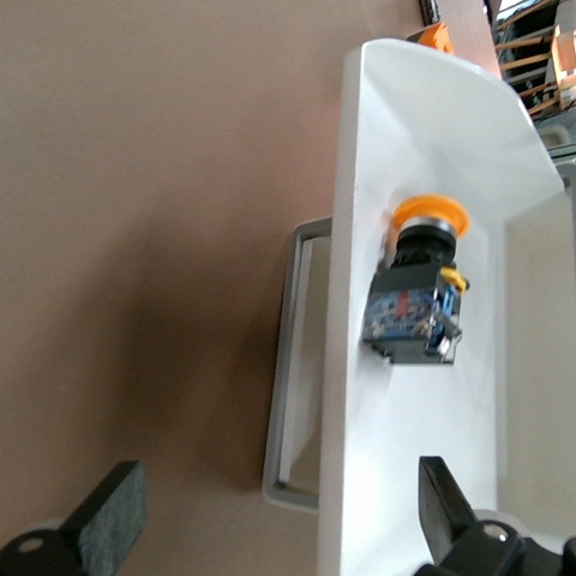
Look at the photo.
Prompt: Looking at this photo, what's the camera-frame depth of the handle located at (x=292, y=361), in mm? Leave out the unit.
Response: 472

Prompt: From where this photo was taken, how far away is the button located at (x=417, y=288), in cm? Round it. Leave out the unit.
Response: 21

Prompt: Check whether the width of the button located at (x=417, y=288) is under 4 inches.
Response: Yes.

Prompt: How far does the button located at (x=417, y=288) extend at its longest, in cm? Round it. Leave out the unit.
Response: 9

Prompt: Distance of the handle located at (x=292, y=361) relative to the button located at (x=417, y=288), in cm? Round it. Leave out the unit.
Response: 28

